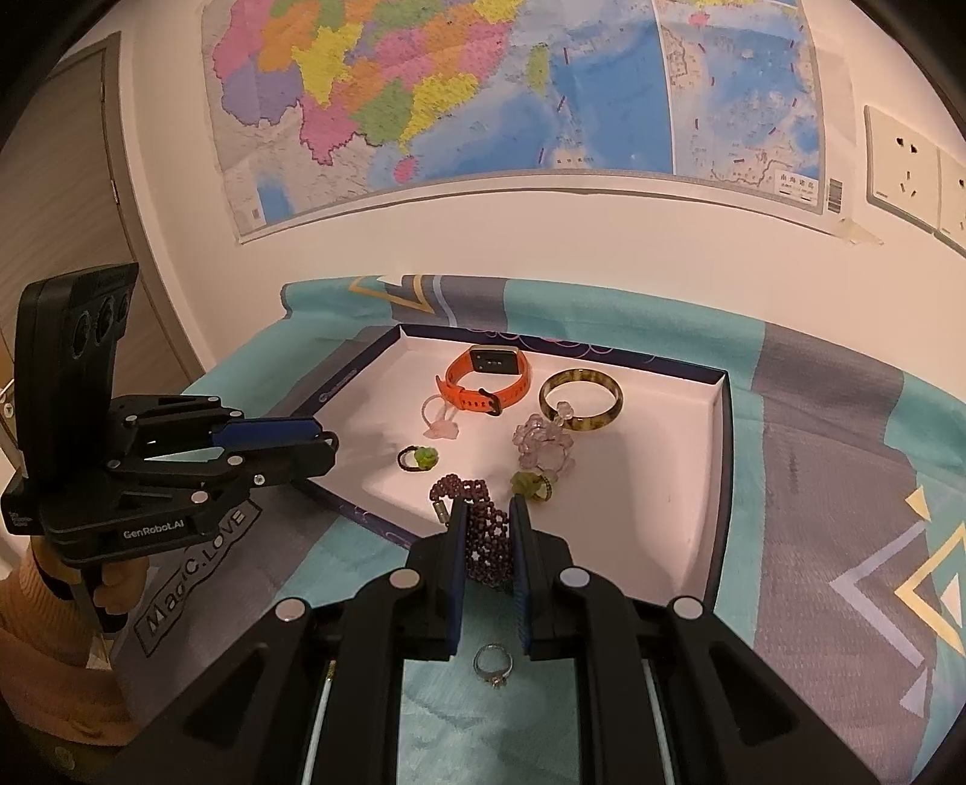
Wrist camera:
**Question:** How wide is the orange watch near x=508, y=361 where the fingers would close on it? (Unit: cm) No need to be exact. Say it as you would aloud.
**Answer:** seven centimetres

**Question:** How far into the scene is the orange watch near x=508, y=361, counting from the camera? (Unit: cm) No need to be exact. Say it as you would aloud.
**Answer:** thirty centimetres

